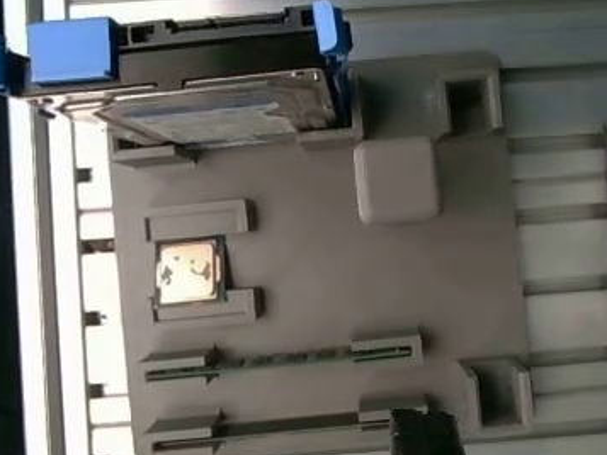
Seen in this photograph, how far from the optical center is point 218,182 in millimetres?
373

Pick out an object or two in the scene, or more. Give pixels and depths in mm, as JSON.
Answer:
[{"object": "grey holder plate", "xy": [327, 262], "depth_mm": 369}]

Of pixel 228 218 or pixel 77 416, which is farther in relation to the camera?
pixel 77 416

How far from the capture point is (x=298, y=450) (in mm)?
372

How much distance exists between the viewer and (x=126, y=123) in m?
0.28

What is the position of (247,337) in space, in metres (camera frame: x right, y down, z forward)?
(-0.029, 0.059, 0.374)

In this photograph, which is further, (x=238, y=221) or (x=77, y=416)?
(x=77, y=416)

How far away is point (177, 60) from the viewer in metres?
0.22

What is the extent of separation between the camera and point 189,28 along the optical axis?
22.5 centimetres

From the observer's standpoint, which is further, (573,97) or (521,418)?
(573,97)

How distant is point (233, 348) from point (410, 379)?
9.7cm

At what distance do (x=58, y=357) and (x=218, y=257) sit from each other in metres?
0.11

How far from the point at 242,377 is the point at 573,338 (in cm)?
18.4

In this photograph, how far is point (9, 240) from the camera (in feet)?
4.08

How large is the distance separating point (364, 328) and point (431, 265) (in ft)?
0.16

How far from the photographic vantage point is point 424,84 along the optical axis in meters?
0.36

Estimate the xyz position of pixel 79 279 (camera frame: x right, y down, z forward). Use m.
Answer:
(-0.123, 0.028, 0.390)

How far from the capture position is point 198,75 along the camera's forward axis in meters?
0.22
